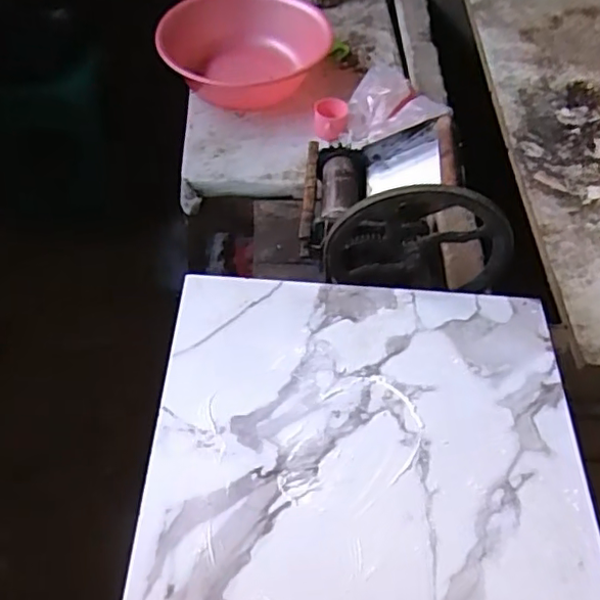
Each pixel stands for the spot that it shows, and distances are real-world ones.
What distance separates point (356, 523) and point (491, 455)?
188 mm

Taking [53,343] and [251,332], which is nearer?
[251,332]

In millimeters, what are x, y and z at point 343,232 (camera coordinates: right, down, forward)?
(61, -97, 946)

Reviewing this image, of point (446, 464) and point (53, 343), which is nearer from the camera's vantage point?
point (446, 464)

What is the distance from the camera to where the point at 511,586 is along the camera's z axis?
64.0cm

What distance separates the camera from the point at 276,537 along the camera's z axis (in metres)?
0.643

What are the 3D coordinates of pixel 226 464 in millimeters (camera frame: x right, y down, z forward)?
(-87, 192, 694)

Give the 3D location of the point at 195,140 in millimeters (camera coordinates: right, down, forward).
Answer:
(-255, -374, 1494)

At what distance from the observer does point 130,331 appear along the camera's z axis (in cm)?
185.0

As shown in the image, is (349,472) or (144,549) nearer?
(144,549)

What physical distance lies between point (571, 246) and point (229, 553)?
989mm

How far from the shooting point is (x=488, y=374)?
81.9 cm

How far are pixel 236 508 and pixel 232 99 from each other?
3.719 feet

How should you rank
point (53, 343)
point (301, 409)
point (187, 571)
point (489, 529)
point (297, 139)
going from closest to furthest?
1. point (187, 571)
2. point (489, 529)
3. point (301, 409)
4. point (297, 139)
5. point (53, 343)

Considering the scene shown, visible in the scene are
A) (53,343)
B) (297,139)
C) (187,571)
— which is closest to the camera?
(187,571)

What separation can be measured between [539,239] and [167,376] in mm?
873

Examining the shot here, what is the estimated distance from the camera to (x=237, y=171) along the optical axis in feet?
4.785

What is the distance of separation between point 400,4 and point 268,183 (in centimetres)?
96.1

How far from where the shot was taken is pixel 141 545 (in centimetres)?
62.3

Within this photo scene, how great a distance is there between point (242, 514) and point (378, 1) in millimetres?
1879

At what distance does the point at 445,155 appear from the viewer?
96.0 cm

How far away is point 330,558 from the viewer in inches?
24.97

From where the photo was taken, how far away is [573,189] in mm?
1435
